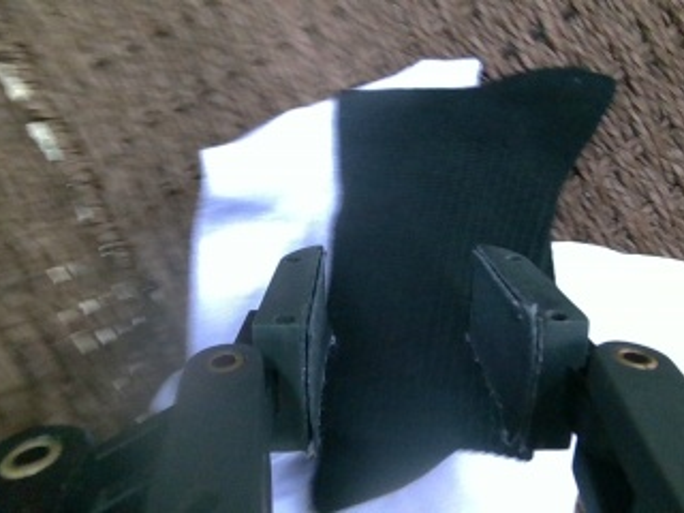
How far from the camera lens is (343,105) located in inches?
6.13

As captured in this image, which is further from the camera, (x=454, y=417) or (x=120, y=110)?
(x=120, y=110)

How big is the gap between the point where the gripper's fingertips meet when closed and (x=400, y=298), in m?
0.044

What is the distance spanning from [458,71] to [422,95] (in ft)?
0.051

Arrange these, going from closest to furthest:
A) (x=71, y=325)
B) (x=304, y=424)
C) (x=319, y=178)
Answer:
1. (x=304, y=424)
2. (x=71, y=325)
3. (x=319, y=178)

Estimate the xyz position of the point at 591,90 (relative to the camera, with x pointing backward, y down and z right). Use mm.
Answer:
(-164, -60, 90)

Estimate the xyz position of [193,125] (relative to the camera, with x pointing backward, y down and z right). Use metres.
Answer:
(-0.172, -0.048, -0.055)

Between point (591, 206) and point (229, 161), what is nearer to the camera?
point (229, 161)

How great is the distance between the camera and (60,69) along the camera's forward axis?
0.171 metres

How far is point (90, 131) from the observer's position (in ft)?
0.569

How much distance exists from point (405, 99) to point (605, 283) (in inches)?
3.93

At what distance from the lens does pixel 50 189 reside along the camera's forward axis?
0.517ft

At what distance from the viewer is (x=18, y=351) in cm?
11.2

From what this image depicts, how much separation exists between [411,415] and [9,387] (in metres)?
0.104

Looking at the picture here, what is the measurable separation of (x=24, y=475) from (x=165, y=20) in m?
0.159

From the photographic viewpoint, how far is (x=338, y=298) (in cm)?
15.5

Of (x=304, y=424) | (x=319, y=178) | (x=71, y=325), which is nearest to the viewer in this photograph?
(x=304, y=424)

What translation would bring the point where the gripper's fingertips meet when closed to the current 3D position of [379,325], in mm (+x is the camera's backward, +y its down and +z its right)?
(-40, 14, 0)

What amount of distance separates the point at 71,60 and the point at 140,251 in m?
0.072

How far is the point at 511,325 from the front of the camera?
0.082 meters

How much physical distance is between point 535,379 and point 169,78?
0.521ft

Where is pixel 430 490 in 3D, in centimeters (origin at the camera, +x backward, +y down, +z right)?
(-14.6, 7.5, 2.8)

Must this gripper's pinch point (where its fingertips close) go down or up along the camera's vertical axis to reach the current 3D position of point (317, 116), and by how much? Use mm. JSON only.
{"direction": "up", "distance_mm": 55}

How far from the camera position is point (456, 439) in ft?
0.467

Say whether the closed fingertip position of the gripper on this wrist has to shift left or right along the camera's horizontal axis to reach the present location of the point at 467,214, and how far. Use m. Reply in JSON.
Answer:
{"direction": "right", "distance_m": 0.031}

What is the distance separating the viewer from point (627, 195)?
6.73 inches

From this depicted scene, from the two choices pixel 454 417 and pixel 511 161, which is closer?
pixel 454 417
